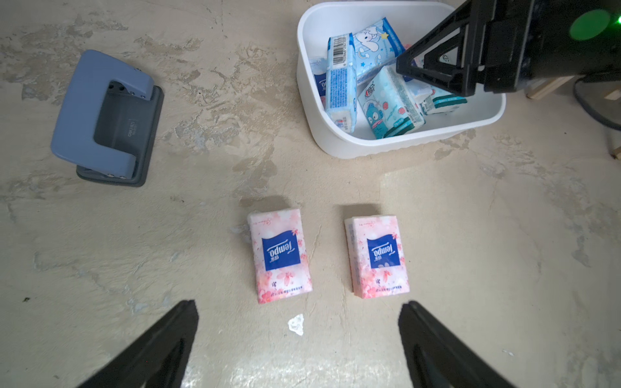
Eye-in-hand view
To place the white storage box at (328, 19) at the pink packet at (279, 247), would a person move it down or up in the picture?

down

Right or left — which way should the gripper go to line up with the pink packet?

left

Quick check: is the white storage box at (328, 19) left or right of the hand in the frame?

right

